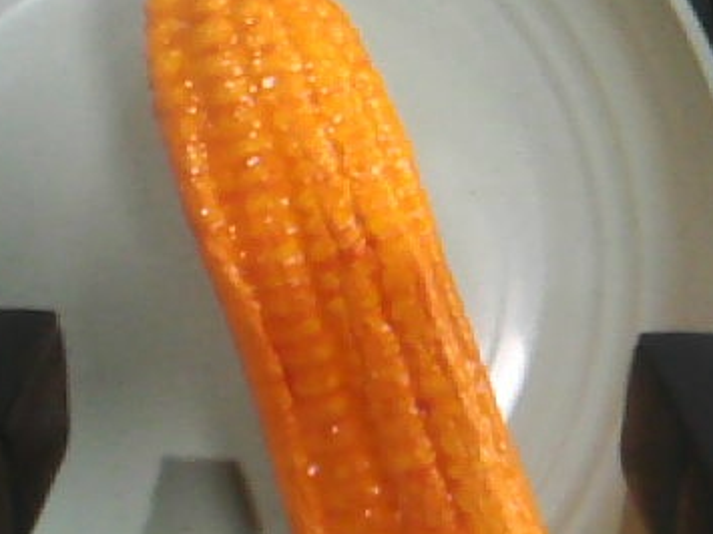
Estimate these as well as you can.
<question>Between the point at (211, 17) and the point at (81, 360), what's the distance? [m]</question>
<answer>~0.072 m</answer>
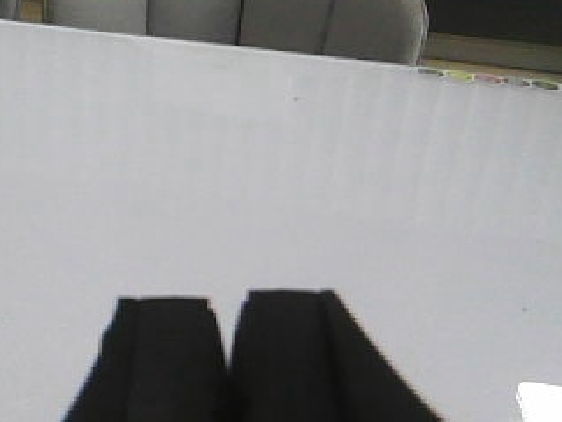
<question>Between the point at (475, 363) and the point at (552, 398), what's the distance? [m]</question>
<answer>~0.038 m</answer>
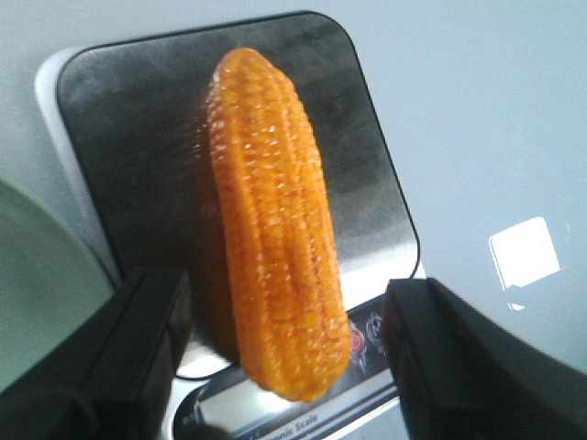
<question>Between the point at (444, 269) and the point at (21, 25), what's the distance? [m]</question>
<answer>~0.258 m</answer>
